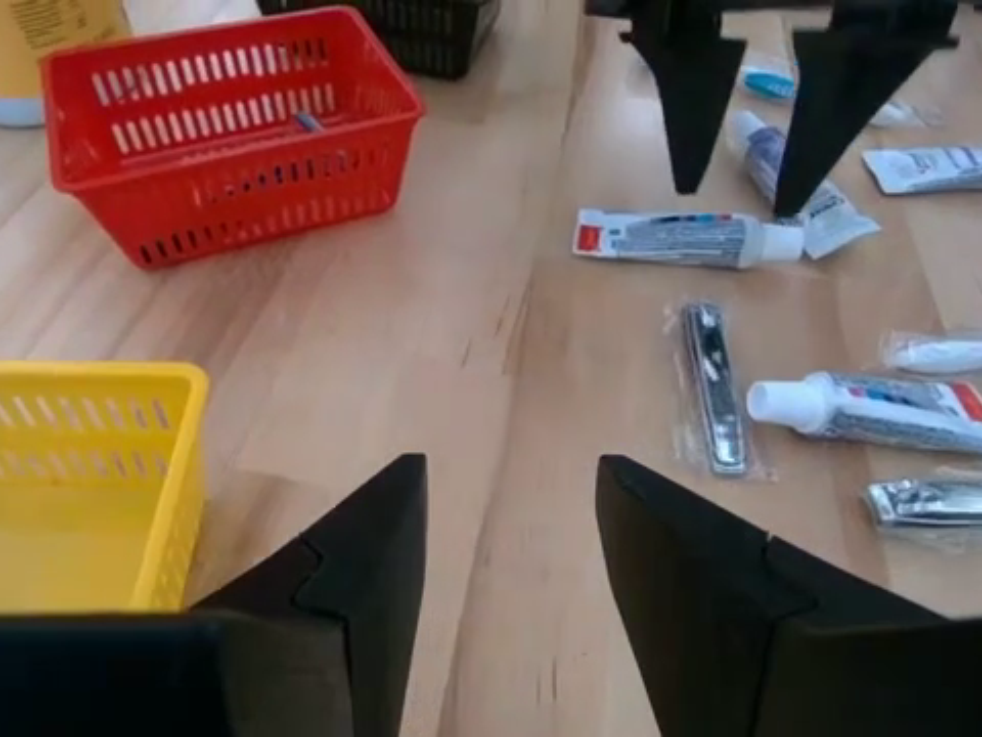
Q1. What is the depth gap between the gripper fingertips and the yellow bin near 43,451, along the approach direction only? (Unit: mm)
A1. Around 100 millimeters to go.

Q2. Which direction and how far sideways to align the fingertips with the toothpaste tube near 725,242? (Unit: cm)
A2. Around 11.3 centimeters right.

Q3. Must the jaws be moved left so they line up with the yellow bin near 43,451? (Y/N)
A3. Y

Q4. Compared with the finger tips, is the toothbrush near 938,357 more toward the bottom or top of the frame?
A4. The toothbrush near 938,357 is closer to the top edge than the finger tips.

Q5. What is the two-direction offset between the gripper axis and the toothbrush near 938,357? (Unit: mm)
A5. Move the gripper 190 millimeters right and 31 millimeters down.

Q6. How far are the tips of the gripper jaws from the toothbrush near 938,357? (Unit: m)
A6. roughly 0.252 meters

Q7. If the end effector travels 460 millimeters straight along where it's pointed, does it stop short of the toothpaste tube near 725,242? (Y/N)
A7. N

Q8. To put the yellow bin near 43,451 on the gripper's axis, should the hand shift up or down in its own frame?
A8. Move down.

